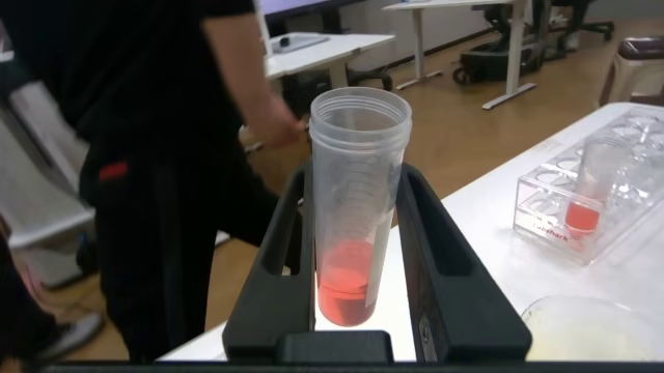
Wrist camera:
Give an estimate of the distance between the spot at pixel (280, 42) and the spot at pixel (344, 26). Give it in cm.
about 162.1cm
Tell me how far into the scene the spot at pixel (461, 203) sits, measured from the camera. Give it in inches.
about 17.6in
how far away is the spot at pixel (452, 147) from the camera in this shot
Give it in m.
about 2.016m
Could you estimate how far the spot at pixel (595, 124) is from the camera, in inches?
about 21.6in
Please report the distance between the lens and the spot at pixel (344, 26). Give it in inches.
about 129.1in
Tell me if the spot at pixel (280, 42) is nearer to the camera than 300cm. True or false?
true
